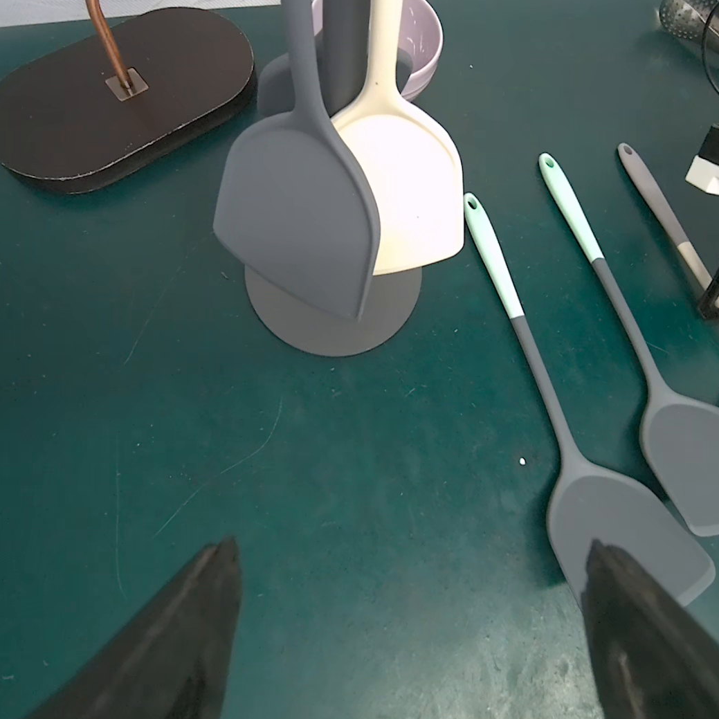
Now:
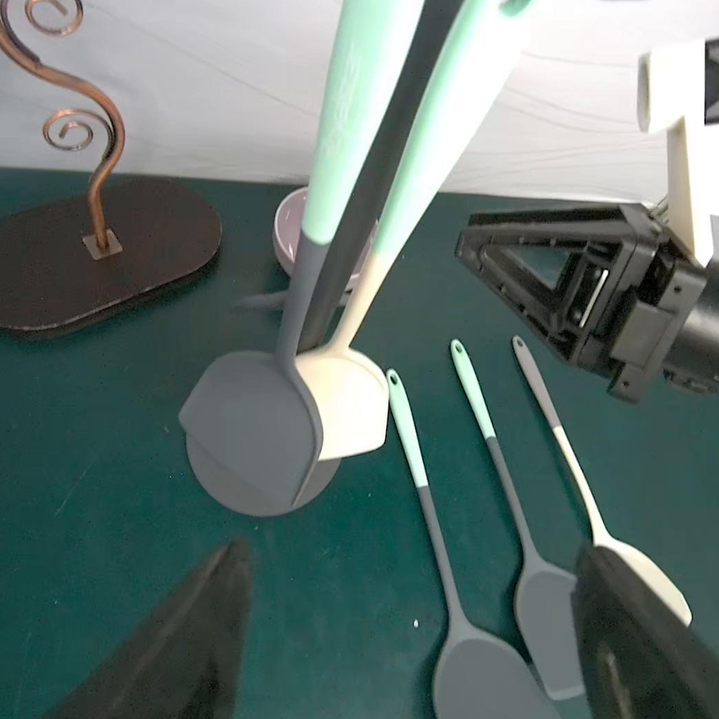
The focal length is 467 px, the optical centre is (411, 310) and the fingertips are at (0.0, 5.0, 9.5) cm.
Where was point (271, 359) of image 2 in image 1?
[295, 117]
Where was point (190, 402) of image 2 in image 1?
[220, 203]
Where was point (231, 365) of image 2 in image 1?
[252, 140]
